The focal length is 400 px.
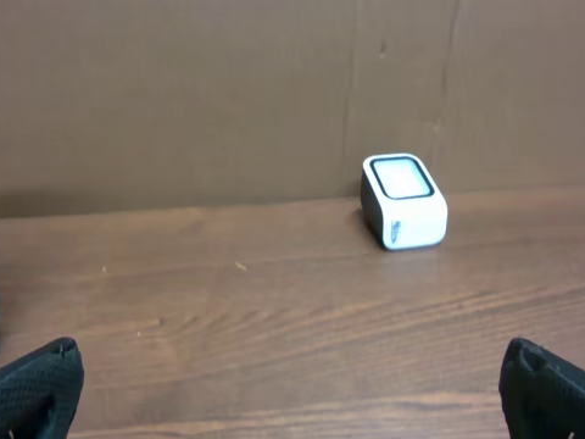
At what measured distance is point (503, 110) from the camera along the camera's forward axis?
62.5 cm

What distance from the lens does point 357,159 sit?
64.2cm

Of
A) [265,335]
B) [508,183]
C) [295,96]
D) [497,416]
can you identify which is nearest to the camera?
[497,416]

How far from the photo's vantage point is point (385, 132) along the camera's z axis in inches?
24.51

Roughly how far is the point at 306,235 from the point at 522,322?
279mm

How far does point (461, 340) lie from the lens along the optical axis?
39.2 cm

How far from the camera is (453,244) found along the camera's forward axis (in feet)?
1.784

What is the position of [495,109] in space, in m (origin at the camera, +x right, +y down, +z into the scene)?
(0.318, -0.173, 0.623)

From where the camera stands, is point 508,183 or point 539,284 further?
point 508,183

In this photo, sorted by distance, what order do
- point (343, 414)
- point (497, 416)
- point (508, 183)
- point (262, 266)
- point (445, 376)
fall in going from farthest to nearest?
point (508, 183)
point (262, 266)
point (445, 376)
point (343, 414)
point (497, 416)

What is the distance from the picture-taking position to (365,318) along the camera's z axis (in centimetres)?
41.9

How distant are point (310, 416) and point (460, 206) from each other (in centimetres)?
44.6

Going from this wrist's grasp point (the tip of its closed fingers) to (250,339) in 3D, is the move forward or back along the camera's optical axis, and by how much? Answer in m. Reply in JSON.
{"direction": "forward", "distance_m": 0.299}

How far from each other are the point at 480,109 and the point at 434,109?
0.076 metres

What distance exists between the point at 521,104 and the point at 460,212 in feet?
0.641

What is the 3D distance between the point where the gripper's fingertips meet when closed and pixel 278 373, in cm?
28.3

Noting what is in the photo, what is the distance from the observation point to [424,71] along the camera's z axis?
1.911ft

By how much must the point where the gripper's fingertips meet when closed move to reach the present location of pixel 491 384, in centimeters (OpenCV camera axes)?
(4.8, 0.3, -0.6)

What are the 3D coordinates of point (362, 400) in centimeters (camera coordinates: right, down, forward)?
(5.9, 15.4, 33.5)

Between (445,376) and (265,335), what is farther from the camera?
(265,335)

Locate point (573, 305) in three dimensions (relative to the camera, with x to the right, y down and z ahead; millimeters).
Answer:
(310, 95, 437)

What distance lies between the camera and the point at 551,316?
0.423 meters

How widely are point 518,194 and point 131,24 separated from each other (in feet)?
2.156

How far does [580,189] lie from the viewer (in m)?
0.692

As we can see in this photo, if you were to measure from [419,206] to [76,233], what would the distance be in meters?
0.486

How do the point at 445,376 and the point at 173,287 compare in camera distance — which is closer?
the point at 445,376

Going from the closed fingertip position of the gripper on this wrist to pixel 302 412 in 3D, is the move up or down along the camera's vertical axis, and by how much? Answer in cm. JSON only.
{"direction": "down", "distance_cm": 12.5}
